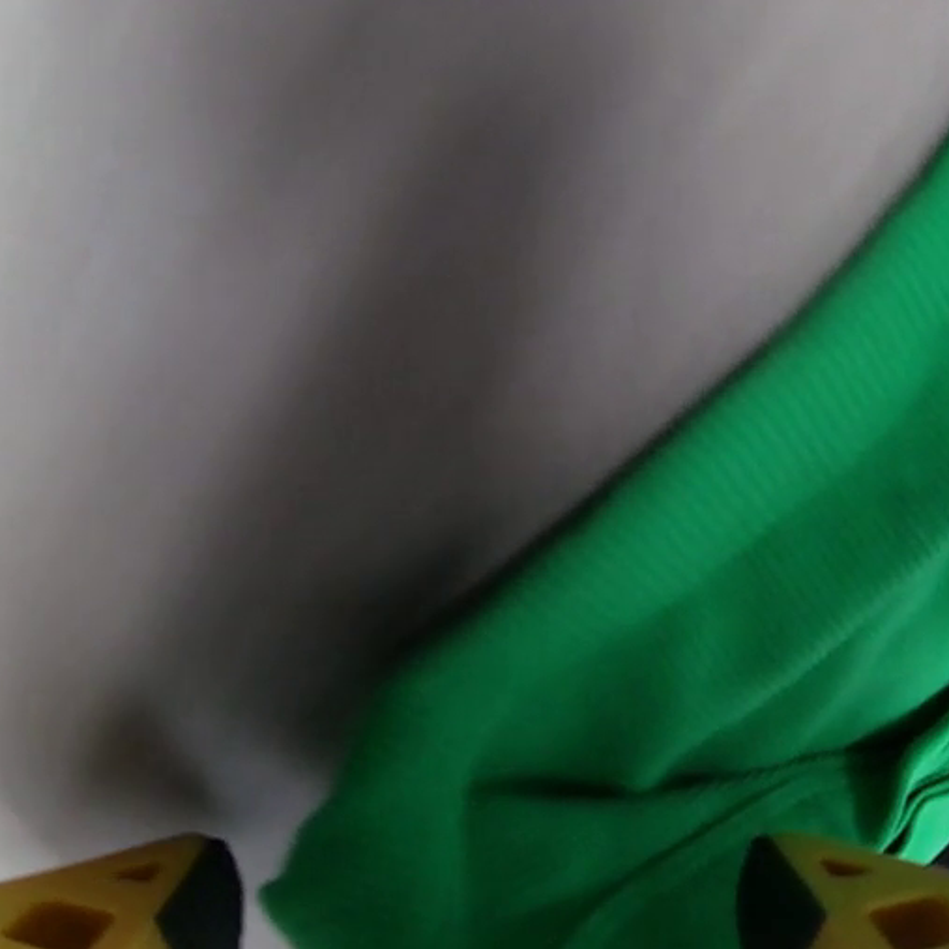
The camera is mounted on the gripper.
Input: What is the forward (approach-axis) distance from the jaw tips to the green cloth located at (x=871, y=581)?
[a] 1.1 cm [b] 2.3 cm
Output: b
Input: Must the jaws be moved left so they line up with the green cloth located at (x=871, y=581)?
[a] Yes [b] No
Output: b
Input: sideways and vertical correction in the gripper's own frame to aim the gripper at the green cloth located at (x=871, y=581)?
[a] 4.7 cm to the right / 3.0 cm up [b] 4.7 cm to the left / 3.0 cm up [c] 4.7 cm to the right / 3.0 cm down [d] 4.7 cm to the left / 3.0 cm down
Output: a
